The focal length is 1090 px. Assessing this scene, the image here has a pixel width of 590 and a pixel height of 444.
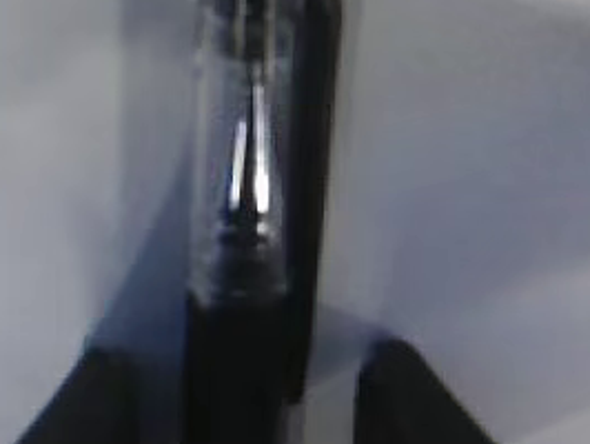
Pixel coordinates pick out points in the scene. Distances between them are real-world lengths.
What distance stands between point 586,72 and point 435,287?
2.7 cm

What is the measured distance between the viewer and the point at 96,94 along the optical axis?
10.4cm

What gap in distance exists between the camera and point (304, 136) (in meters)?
0.10

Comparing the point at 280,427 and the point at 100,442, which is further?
the point at 280,427

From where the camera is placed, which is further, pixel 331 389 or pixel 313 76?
pixel 331 389

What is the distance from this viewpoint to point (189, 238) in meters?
0.11

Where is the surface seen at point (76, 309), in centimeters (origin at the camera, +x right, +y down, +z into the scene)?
(-2.3, 0.9, 11.4)

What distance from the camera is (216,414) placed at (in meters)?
0.11

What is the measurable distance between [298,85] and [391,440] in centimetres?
3.3

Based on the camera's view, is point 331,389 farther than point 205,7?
Yes

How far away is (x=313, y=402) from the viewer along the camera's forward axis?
12.0 centimetres

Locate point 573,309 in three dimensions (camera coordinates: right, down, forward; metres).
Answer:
(0.029, 0.009, 0.116)

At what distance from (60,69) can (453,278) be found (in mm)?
45

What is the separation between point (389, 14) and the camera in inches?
3.98

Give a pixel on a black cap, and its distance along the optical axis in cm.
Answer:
[251, 172], 10.1 cm

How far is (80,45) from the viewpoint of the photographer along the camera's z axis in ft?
0.33

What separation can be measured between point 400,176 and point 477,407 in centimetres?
2.9

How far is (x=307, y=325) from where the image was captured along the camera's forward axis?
0.11 meters
